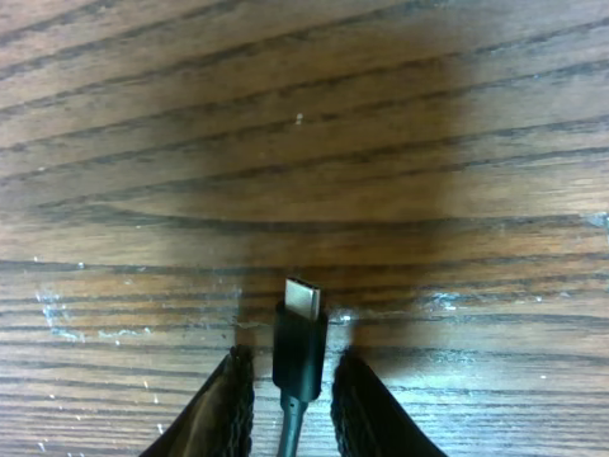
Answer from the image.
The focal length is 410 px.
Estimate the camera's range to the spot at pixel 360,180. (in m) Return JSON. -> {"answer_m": 0.08}
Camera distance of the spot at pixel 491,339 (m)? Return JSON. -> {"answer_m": 0.09}
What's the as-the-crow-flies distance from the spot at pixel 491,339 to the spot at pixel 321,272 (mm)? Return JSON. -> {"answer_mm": 40}
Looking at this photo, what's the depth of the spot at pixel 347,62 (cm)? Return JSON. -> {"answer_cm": 7}
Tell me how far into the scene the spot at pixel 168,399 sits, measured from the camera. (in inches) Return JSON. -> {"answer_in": 4}
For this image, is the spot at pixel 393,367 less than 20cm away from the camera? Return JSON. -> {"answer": true}
